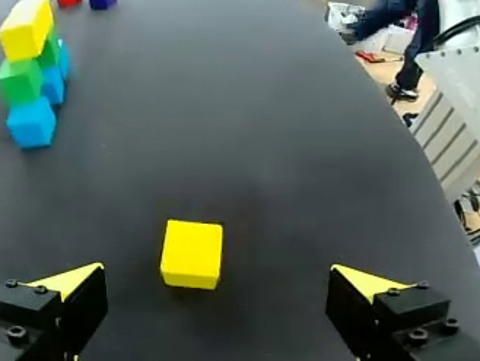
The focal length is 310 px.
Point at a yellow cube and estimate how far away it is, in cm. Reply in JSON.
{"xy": [193, 244], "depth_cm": 15.9}
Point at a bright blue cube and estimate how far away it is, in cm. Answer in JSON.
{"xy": [31, 122], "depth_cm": 20.5}
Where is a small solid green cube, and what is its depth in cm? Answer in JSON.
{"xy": [18, 78], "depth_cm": 19.3}
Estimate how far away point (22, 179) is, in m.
0.207
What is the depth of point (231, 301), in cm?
16.8
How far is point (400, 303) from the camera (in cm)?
6.2
